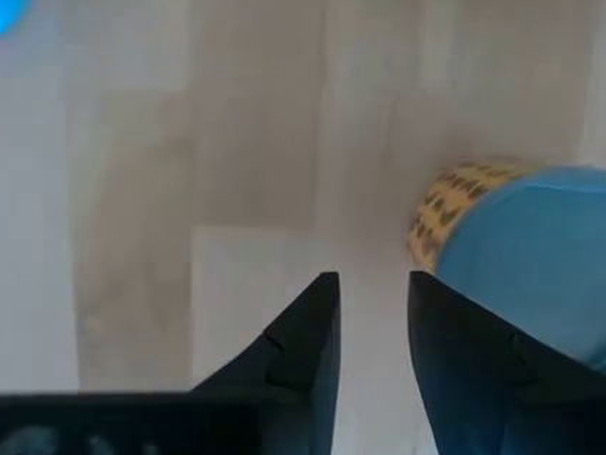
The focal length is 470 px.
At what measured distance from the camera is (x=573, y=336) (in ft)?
0.383

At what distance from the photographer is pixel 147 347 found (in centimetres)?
19.2

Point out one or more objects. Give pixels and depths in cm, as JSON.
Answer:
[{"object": "yellow-patterned can", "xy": [547, 274], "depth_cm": 11.5}]

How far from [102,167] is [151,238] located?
0.032 m

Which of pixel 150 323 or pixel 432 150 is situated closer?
pixel 432 150

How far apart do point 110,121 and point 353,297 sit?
0.369 ft

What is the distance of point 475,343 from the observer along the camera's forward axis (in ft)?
0.232

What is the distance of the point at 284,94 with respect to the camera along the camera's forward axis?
166mm

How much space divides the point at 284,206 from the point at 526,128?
9.1 centimetres

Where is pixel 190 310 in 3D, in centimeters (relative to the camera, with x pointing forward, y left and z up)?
(18.6, 4.4, -3.2)

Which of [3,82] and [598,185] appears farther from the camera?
[3,82]

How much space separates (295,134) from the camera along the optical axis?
0.553 ft

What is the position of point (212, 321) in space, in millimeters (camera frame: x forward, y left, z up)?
(186, 35, -37)

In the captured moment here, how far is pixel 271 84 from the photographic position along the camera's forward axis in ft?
0.545

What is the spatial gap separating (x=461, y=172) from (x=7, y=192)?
170 mm

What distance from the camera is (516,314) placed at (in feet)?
0.383

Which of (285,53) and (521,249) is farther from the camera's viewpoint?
(285,53)

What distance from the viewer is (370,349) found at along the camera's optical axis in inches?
7.12
